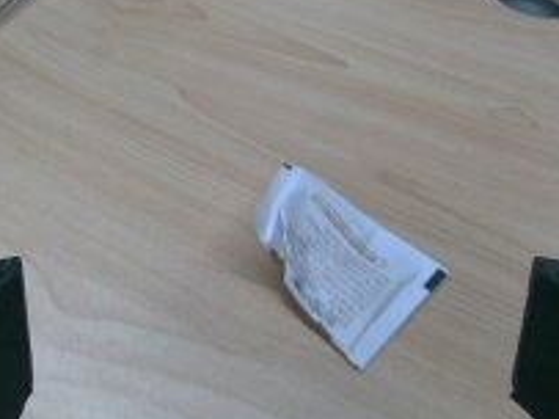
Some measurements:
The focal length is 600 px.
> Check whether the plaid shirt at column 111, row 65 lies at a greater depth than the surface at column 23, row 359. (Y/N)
The camera can't see the plaid shirt from here.
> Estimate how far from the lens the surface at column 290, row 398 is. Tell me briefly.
About 0.181 m.
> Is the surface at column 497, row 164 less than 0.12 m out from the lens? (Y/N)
N
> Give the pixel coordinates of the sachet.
column 348, row 263
